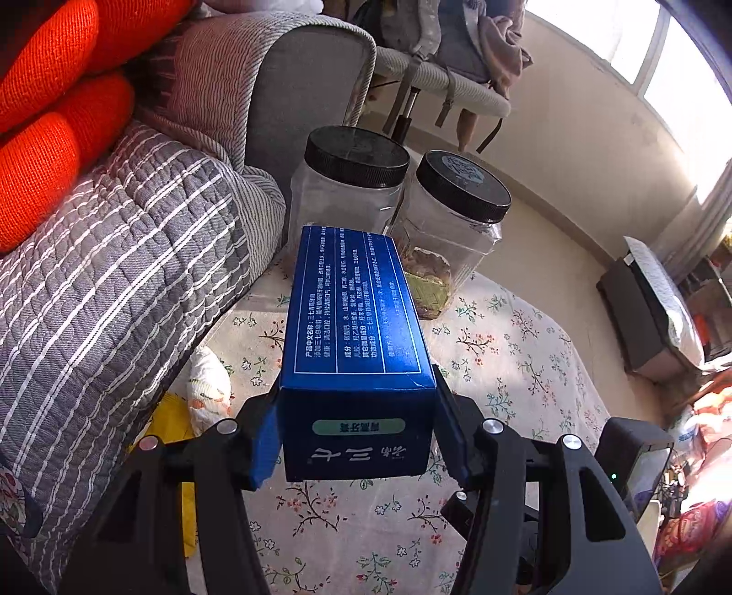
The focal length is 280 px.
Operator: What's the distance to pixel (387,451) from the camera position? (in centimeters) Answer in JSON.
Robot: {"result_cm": 9.4}
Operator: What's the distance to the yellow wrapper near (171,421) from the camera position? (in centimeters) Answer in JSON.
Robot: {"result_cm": 17.3}
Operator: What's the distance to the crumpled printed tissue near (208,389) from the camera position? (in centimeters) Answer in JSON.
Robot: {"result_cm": 18.5}
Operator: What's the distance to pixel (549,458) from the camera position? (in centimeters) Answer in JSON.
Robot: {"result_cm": 6.2}
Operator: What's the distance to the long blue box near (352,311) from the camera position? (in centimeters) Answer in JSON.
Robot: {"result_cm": 12.3}
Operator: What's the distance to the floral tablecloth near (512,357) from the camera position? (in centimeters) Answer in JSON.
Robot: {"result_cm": 31.9}
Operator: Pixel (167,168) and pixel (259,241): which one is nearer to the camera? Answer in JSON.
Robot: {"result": "pixel (167,168)"}
